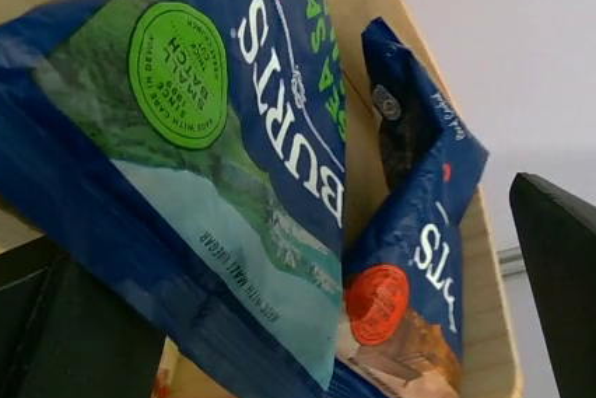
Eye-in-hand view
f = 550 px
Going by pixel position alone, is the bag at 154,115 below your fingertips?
no
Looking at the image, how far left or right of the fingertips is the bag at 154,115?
1.6 inches to the left
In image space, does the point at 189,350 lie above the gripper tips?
no
